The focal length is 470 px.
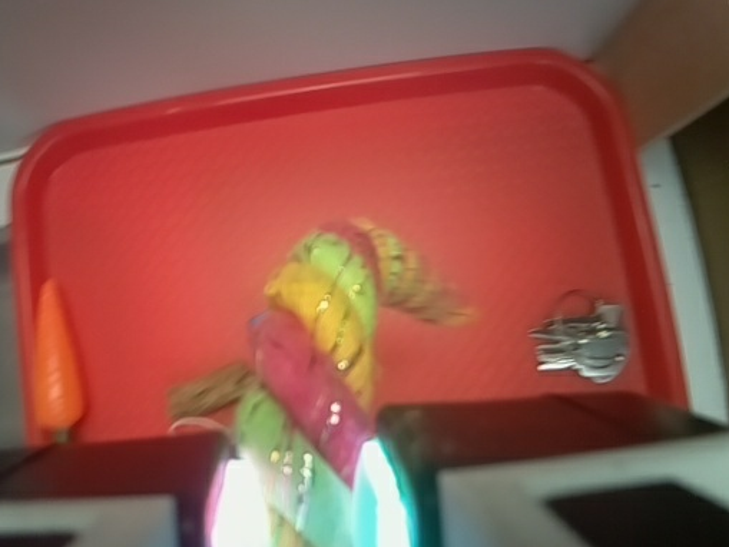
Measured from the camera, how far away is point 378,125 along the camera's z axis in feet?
1.104

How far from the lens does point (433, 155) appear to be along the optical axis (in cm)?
33.5

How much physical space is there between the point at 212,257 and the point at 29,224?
13.4cm

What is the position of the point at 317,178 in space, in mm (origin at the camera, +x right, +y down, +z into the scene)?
(-32, -66, 328)

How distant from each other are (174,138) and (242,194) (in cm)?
6.6

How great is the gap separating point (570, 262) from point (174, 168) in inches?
11.00

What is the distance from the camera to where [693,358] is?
1.086ft

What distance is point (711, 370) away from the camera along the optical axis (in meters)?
0.330

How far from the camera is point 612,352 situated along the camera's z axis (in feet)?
1.045

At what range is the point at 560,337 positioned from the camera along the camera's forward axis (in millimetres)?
319

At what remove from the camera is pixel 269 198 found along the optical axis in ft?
1.066

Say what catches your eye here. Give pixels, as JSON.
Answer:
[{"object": "multicolored rope", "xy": [311, 381]}]

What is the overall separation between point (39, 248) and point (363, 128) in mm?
244

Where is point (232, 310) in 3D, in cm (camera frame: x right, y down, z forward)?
(-8.8, 2.4, 31.1)

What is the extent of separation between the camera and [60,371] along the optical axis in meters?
0.286
